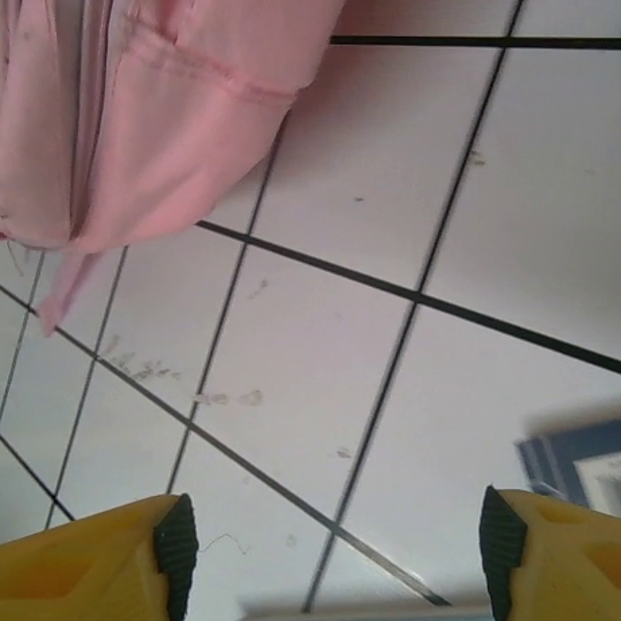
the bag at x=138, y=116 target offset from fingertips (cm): left: 6.4, up: 5.6, forward: 11.9
